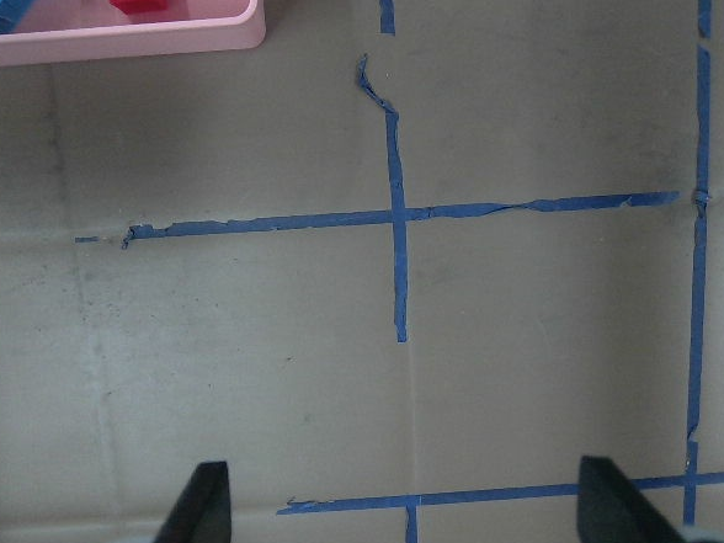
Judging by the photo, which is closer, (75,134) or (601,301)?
(75,134)

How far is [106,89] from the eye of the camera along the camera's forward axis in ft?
1.388

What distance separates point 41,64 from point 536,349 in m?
0.438

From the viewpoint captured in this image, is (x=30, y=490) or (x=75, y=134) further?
(x=30, y=490)

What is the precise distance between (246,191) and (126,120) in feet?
0.339

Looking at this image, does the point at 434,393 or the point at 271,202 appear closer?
the point at 271,202

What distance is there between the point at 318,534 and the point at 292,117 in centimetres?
34.5

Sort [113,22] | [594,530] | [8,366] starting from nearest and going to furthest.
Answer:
[594,530] < [113,22] < [8,366]

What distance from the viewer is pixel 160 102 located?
42.6 centimetres

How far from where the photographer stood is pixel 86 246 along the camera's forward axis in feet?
1.451

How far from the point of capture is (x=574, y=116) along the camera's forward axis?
0.435 metres

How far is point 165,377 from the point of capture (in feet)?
1.514

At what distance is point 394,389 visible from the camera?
1.536 feet

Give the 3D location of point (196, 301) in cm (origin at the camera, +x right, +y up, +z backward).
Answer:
(-13.1, -2.3, -45.2)

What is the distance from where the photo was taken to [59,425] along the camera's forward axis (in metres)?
0.466

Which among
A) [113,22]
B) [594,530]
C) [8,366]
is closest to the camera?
[594,530]

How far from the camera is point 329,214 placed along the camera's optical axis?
443 mm

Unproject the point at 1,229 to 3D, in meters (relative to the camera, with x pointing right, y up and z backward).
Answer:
(-0.278, 0.032, -0.438)

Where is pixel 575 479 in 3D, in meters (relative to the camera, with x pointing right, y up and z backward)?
(0.180, -0.176, -0.485)

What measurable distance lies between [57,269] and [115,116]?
5.01 inches

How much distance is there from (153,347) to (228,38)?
9.64 inches

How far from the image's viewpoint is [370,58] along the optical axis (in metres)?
0.424

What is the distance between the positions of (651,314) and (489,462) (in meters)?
0.179
